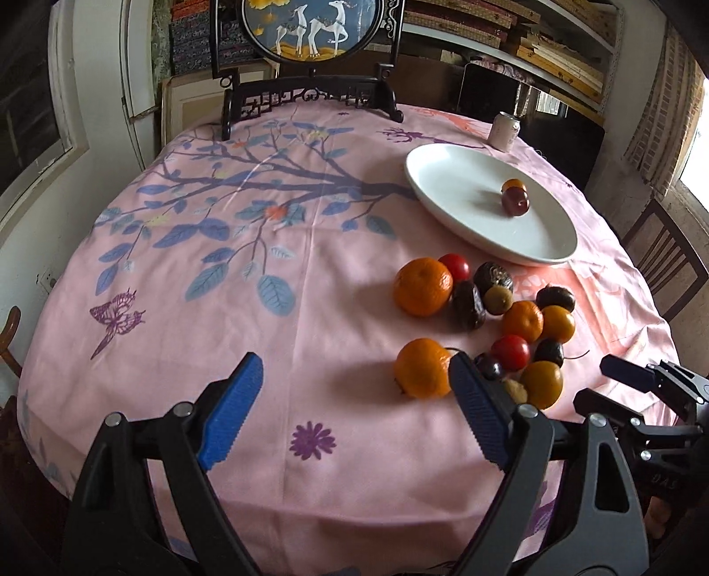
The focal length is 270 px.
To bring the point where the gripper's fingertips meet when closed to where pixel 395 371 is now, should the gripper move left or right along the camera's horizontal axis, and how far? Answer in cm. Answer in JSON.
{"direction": "right", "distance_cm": 2.5}

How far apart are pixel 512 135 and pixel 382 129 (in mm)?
310

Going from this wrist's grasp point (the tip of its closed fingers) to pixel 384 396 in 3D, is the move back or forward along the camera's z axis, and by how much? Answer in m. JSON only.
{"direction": "forward", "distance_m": 0.033}

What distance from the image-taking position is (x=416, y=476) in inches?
5.02

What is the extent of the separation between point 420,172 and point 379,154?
85 millimetres

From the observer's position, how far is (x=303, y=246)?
0.798 ft

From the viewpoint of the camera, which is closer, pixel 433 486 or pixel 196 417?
pixel 196 417

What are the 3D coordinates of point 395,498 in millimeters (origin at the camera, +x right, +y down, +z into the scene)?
(23, 123, 117)

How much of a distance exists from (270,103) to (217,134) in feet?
0.424

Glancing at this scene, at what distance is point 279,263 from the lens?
0.744ft

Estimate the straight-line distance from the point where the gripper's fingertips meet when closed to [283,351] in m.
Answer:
0.068

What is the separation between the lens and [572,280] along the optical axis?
0.259 metres

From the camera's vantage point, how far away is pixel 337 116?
1.634ft

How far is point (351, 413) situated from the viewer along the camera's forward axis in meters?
0.154

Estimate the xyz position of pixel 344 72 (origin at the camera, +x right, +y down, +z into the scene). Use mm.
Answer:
(-47, -949, 971)

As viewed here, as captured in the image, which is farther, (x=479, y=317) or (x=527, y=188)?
(x=527, y=188)

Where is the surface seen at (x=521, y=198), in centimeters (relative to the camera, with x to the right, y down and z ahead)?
(21.3, -10.6, 28.9)

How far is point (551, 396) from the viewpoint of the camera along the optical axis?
0.469ft

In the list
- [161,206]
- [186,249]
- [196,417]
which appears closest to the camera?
[196,417]

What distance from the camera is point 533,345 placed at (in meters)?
0.192

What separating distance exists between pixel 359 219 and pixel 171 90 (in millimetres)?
1432

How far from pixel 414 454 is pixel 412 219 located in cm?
22.7

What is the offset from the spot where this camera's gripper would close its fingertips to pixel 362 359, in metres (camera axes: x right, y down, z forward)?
(0.006, 0.019, 0.050)

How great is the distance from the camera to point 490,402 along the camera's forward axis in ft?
0.250

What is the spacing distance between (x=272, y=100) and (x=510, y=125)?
20.56 inches

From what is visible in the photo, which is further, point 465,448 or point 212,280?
point 212,280

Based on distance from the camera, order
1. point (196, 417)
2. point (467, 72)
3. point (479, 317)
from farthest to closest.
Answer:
point (467, 72)
point (479, 317)
point (196, 417)
